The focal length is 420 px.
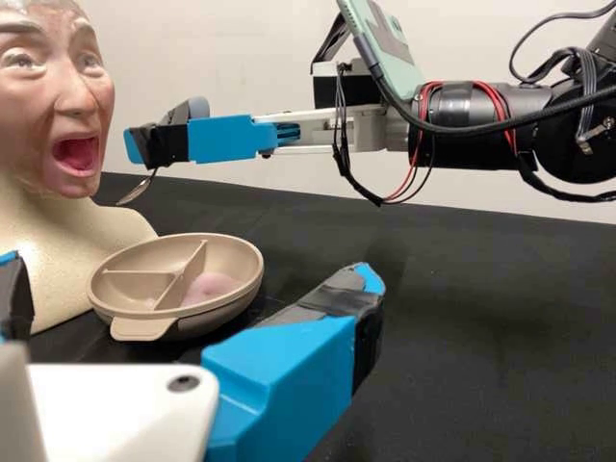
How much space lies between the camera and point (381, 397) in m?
0.368

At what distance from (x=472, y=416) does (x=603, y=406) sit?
11.0 centimetres

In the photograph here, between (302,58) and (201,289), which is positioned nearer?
(201,289)

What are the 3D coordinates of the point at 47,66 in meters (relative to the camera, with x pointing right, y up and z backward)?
(-0.219, 0.139, -0.358)

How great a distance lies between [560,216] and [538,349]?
0.381 m

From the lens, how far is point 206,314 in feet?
1.344

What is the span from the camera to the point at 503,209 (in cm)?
73.4

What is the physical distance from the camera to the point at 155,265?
0.547 meters

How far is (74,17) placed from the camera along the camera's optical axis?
1.202 ft

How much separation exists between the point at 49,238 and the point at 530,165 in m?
0.491

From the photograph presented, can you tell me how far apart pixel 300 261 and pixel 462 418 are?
0.304 meters

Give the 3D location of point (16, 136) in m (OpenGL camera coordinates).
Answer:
(-0.255, 0.084, -0.372)

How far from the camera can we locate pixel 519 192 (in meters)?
0.715

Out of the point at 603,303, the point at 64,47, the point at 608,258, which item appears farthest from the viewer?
the point at 608,258

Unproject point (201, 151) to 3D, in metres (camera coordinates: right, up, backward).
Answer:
(-0.095, 0.072, -0.376)

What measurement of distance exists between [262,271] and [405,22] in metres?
0.483

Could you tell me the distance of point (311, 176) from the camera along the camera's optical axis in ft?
2.750

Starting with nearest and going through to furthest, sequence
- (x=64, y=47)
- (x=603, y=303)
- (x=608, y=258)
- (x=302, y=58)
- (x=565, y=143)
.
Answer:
(x=565, y=143), (x=64, y=47), (x=603, y=303), (x=608, y=258), (x=302, y=58)

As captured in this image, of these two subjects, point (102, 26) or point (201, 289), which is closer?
point (201, 289)

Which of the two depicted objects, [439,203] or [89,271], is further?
[439,203]

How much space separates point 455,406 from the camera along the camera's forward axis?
35.7 centimetres

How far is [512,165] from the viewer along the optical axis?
314 mm

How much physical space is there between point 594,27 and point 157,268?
27.02 inches
